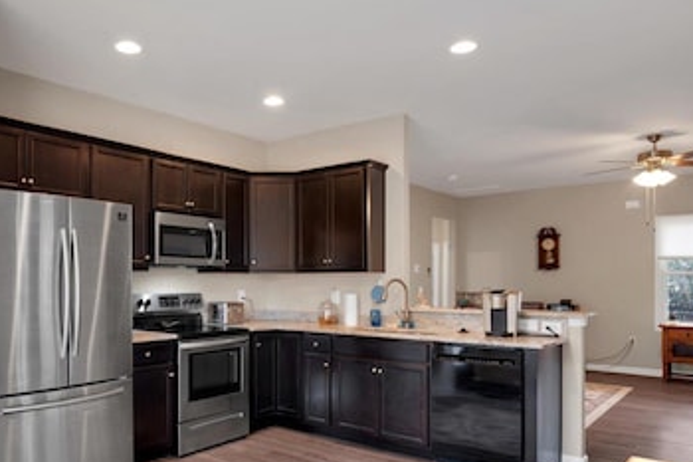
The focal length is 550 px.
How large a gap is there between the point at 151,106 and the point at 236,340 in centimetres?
216

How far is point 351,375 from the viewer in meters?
4.63

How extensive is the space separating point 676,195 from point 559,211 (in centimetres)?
145

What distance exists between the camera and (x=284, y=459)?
4060 mm

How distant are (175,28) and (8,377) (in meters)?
2.25

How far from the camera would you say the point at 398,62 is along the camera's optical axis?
4068 millimetres

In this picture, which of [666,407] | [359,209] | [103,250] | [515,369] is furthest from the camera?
[666,407]

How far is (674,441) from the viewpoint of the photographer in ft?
17.3

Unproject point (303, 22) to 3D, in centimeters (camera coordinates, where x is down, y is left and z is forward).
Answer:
(-121, 28, 338)

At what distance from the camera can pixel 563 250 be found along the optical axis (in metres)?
9.38

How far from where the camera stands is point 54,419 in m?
2.88

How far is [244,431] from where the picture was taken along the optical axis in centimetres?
452

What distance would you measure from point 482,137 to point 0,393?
5.16m

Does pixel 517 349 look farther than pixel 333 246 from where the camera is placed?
No

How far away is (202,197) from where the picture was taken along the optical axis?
4885mm

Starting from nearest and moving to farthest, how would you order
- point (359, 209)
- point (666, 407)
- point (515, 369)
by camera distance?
point (515, 369) → point (359, 209) → point (666, 407)

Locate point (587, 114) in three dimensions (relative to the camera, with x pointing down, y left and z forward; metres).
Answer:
(-1.01, -2.07, 5.54)

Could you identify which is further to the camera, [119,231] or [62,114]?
[62,114]

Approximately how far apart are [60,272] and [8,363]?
59 cm

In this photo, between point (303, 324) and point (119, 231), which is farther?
point (303, 324)

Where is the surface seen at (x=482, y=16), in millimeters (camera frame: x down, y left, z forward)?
(-1199, -725, 3468)

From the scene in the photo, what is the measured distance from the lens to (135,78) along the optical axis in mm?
4025

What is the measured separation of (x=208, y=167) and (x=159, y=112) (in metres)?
0.66
